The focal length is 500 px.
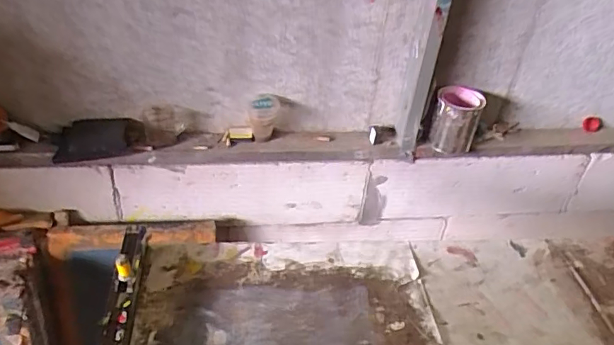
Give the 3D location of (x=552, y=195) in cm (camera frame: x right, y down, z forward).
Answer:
(67.7, 6.3, 137.1)

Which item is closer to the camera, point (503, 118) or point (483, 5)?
point (483, 5)

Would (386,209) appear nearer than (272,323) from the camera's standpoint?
No

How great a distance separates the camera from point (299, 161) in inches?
46.42

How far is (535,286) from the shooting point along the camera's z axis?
2.238 feet

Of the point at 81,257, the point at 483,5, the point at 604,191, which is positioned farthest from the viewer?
the point at 604,191

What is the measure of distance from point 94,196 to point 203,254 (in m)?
0.58

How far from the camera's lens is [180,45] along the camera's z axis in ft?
3.43

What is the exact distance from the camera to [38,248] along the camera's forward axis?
1121 millimetres

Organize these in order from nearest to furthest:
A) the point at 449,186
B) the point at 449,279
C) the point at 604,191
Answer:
the point at 449,279
the point at 449,186
the point at 604,191

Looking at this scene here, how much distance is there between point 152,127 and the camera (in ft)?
3.65

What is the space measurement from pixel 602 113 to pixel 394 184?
1.979ft

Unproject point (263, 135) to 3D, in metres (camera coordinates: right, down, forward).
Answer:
(-0.101, -0.088, 1.165)

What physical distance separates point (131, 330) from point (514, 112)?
1087 mm

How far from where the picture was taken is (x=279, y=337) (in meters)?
0.59

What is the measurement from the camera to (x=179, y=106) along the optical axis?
1.12 meters

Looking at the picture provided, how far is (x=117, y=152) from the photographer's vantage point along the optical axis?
1.11 meters

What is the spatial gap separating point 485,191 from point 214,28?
809 millimetres

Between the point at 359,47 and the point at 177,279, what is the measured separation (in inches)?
27.17

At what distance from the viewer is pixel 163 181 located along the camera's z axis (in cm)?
114.7

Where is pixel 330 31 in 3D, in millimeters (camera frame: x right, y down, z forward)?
(49, -300, 1059)

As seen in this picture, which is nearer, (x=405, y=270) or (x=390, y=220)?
(x=405, y=270)

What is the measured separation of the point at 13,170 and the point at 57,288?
0.983 ft
